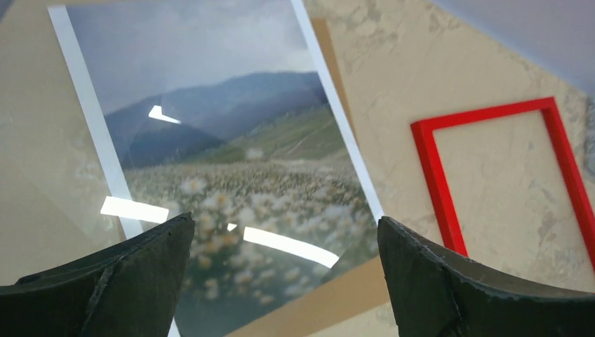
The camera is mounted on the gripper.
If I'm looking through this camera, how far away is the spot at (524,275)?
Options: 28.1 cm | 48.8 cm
48.8 cm

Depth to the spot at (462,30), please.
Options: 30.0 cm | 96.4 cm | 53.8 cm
53.8 cm

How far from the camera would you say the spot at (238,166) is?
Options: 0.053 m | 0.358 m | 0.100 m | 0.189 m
0.358 m

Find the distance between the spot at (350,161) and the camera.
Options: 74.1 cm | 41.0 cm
41.0 cm

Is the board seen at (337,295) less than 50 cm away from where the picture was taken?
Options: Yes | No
Yes

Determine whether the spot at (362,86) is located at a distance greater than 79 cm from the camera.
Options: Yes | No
No

